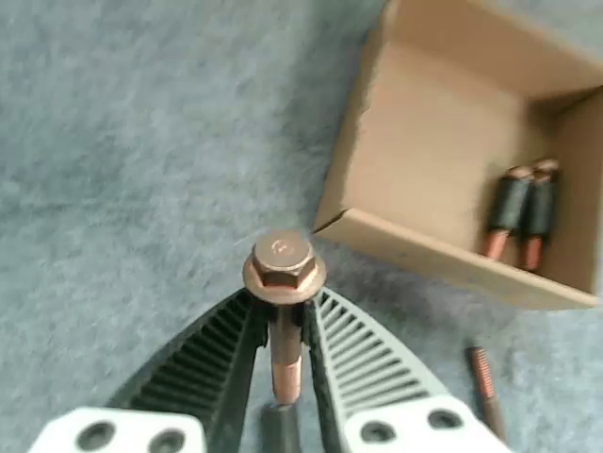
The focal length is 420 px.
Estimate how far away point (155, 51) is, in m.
0.26
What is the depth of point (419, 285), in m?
0.26
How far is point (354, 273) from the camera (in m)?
0.25
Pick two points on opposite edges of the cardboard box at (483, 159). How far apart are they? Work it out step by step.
Actual size ~ 15.7 cm
Edge pixels: (448, 280), (524, 25)
Size in pixels = sqrt((524 - 448)**2 + (280 - 25)**2) = 266 px
